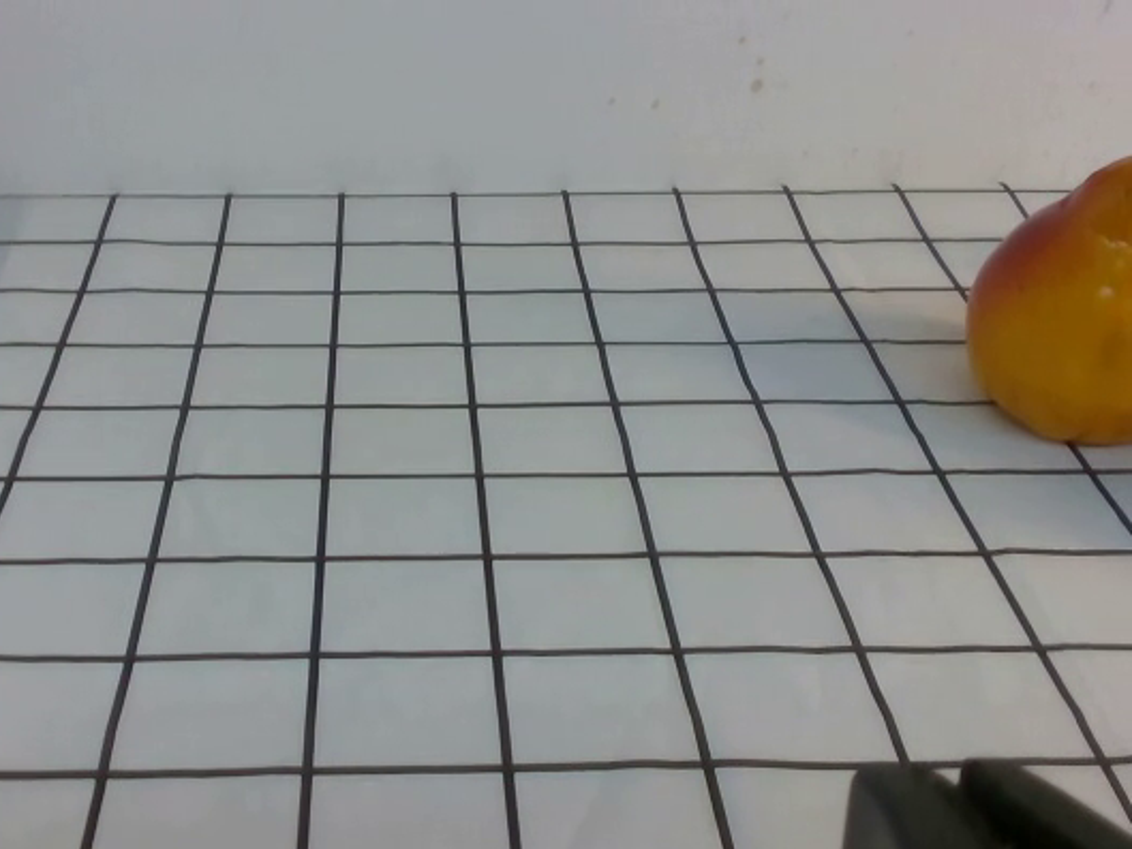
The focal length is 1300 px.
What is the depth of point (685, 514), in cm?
39.0
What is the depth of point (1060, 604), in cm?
36.3
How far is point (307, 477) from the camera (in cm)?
39.9
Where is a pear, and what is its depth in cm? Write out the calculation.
Pixel: (1062, 321)
Edge pixels: (1048, 208), (1048, 437)
Apparent size = 437 - 208 = 229 px
Physical size ≈ 7.1 cm
Distance from the camera = focal length * physical size / apparent size = 1300 * 7.1 / 229 = 40.3 cm
